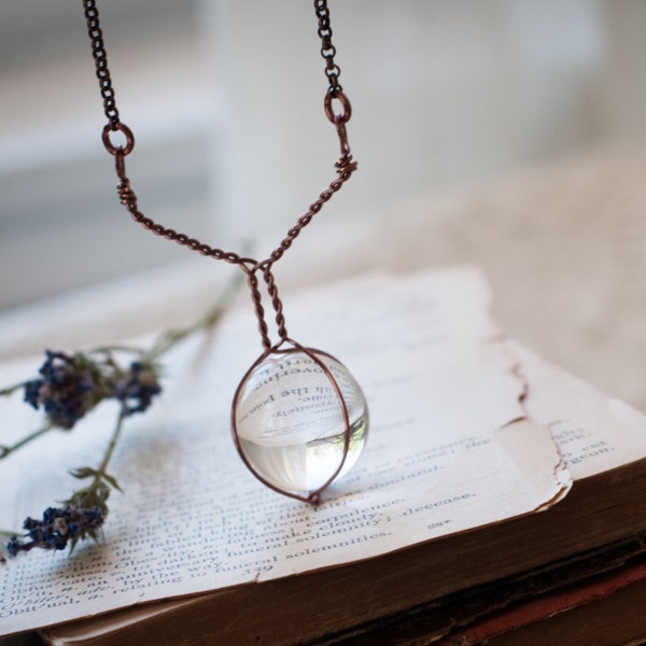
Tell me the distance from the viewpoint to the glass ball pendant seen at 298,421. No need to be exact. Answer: 19 cm
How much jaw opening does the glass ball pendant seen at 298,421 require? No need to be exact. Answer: 2 cm
